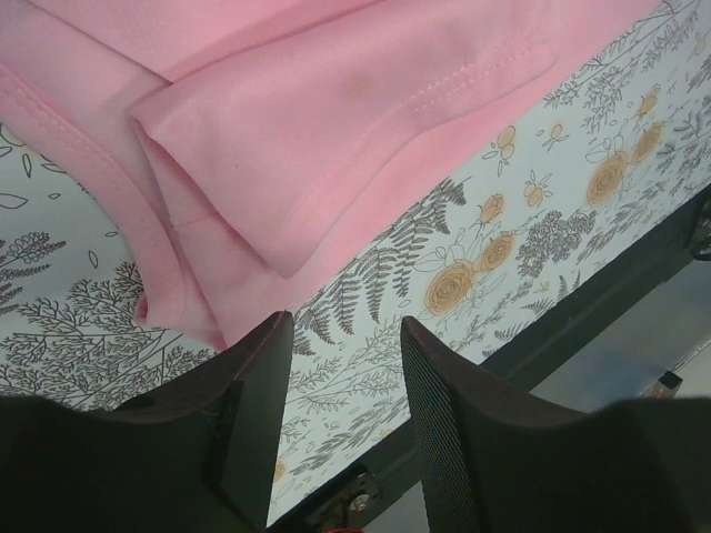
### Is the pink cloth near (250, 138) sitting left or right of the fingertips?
left

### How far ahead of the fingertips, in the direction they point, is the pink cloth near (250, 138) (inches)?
1.6

